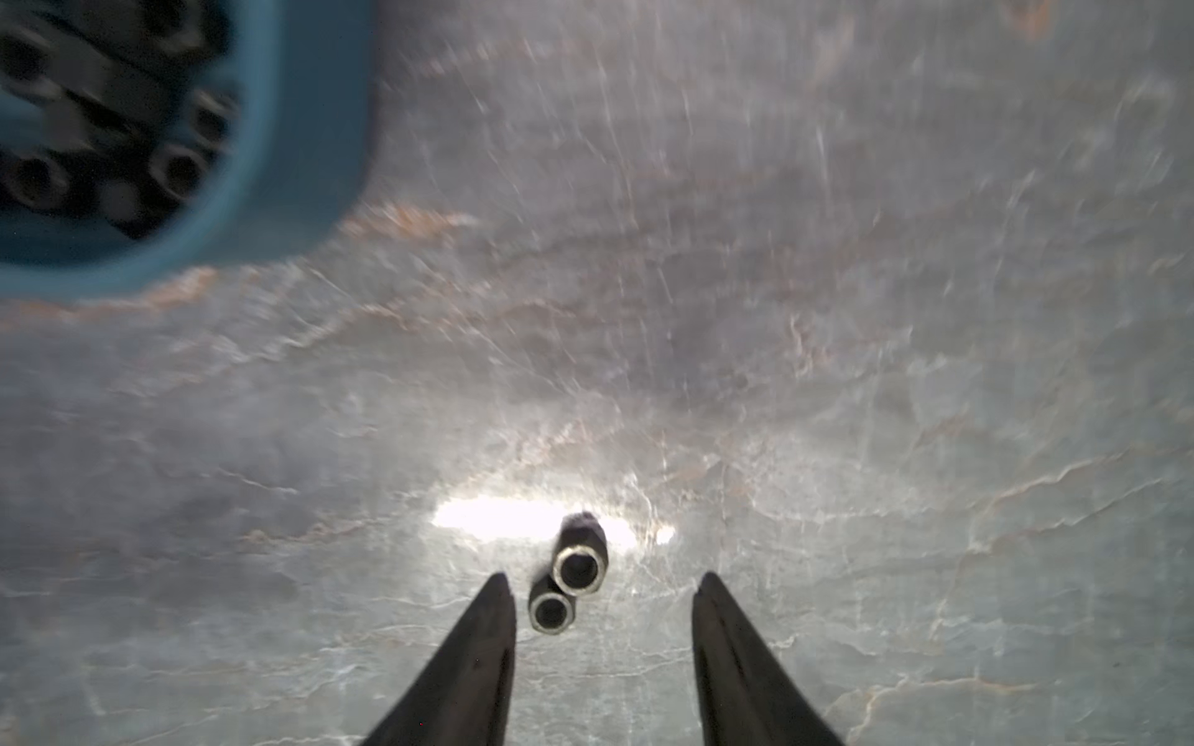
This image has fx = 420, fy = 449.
The breadth of the black nut located at (582, 552) is about 21 mm.
The camera is separated from the teal storage box by 101 mm.
The estimated depth of the black nut located at (582, 552) from the camera is 165 mm.
